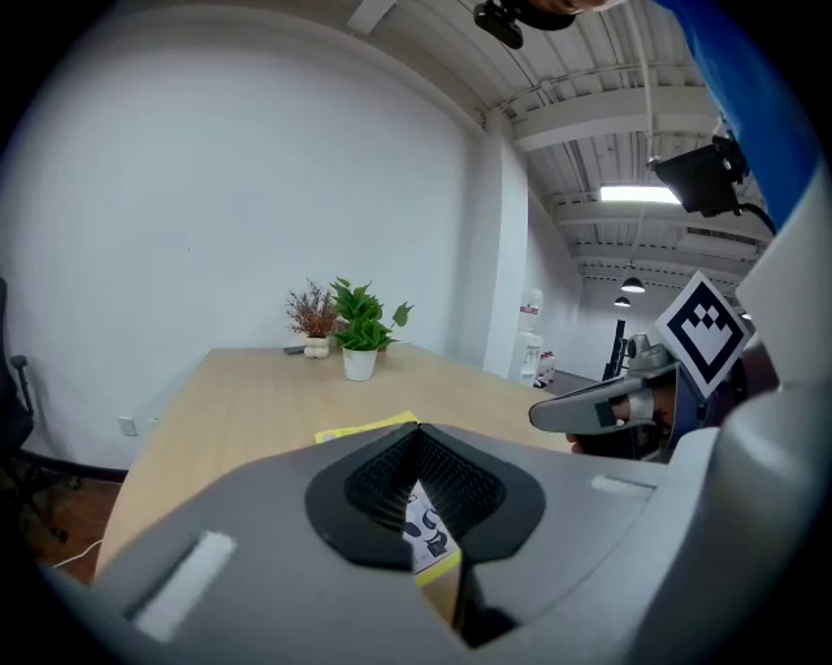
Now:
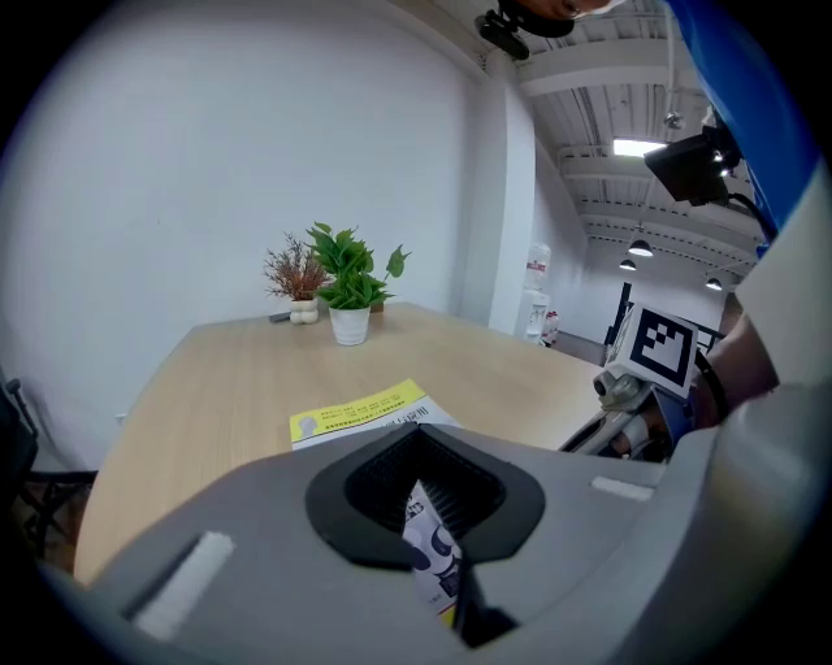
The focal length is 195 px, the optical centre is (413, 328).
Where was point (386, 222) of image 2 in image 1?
[392, 271]
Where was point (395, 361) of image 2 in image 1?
[397, 396]
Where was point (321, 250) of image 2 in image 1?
[341, 301]
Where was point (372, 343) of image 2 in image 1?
[377, 379]
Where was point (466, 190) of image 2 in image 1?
[464, 242]
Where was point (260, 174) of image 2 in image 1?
[286, 221]
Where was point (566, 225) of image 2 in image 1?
[559, 268]
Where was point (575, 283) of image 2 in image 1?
[571, 322]
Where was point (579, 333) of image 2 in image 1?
[575, 371]
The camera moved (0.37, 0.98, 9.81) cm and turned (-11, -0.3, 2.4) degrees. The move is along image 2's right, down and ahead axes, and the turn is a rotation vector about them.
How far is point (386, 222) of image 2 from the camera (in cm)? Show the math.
Same point in image 1: (392, 271)
Lens distortion: small
Without the rotation = (392, 271) rotated by (11, 0.3, -2.4) degrees = (388, 228)
Disparity in y = 228 − 222 = 6 px, too small to triangulate
Depth ≈ 91.1 cm
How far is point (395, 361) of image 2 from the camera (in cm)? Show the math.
Same point in image 1: (397, 396)
Lens distortion: small
Without the rotation = (397, 396) rotated by (11, 0.3, -2.4) degrees = (401, 357)
Disparity in x = 401 − 395 = 6 px, too small to triangulate
Depth ≈ 42.7 cm
